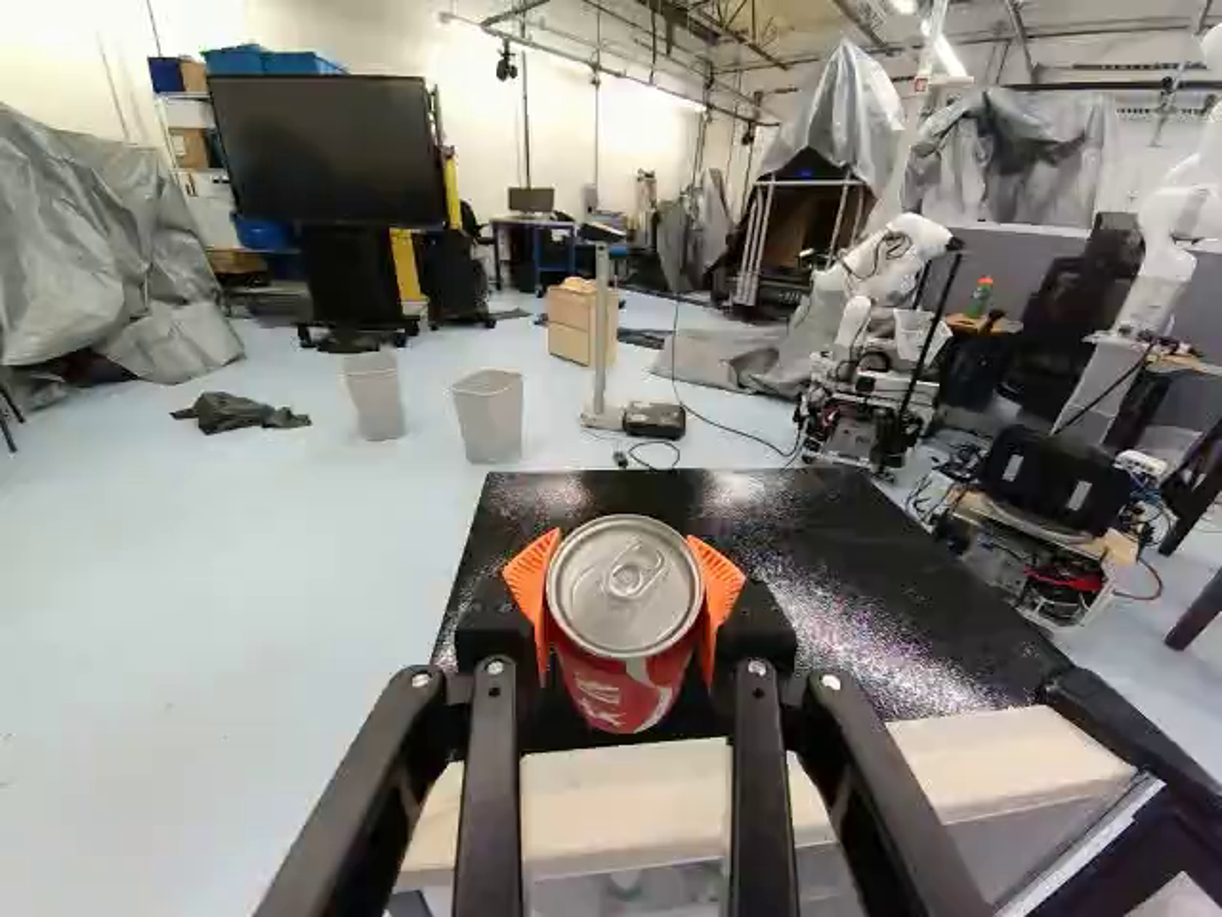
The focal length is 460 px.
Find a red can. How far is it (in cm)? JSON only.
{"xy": [625, 587], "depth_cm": 17.6}
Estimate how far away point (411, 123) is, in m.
2.985
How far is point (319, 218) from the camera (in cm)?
331.0
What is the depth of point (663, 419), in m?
2.606
